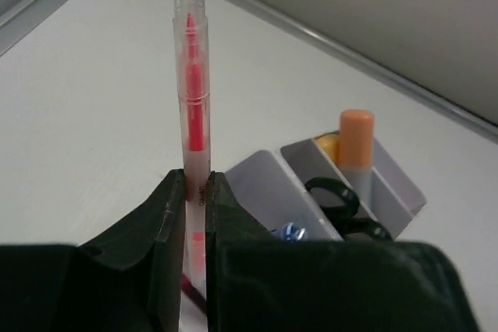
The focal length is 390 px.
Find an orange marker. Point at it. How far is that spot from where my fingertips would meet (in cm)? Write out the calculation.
Where the fingertips would meet: at (195, 180), depth: about 14.9 cm
Orange marker: at (356, 122), depth: about 27.2 cm
Ahead = object depth - fingertip depth = 27.2 - 14.9 = 12.3 cm
Right of the fingertips: about 10.9 cm
Down from the fingertips: about -2.8 cm
Total distance = sqrt(ahead^2 + right^2 + down^2) = sqrt(12.3^2 + 10.9^2 + (-2.8)^2) = 16.7 cm
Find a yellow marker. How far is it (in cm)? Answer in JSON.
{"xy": [329, 141], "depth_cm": 29.1}
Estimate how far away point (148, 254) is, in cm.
7.1
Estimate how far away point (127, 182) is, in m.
0.358
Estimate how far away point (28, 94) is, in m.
0.380
